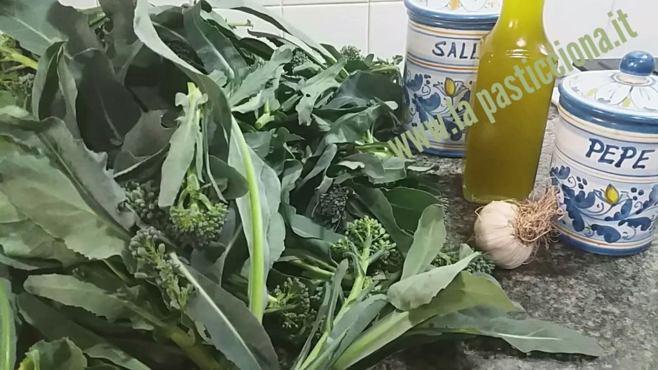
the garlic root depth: 0.677 m.
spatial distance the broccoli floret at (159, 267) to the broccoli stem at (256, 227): 0.071 m.
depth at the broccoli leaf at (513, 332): 0.599 m.
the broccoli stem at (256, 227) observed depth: 0.566 m.
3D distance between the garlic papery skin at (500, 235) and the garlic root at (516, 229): 0.012 m.
